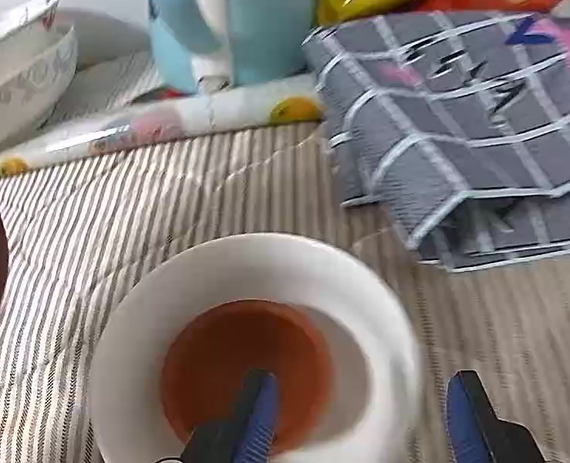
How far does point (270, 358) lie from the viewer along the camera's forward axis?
189 mm

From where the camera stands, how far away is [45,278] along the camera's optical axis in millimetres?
288

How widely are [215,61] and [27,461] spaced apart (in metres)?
0.297

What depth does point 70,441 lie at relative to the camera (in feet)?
0.695

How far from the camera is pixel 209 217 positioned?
0.299 m

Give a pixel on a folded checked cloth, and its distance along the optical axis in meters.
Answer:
[515,129], 0.263 meters

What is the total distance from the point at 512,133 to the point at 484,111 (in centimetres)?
2.2

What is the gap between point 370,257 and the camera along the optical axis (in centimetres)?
26.0

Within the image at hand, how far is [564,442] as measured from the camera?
17.3 centimetres

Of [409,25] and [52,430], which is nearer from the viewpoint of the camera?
[52,430]

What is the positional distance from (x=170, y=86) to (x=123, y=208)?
0.136 m

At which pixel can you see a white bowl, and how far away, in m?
[352,306], 0.183 m

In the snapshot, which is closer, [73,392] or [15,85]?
[73,392]

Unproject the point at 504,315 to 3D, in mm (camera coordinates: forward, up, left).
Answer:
(223, -43, -112)

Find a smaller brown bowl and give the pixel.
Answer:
(247, 376)

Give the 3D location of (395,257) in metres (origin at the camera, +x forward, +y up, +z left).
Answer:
(0.257, -0.014, -0.061)

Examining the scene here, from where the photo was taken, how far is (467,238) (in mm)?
244

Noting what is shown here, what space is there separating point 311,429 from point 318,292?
0.183 feet

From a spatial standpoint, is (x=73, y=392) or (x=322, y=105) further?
(x=322, y=105)

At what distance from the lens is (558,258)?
0.784 ft
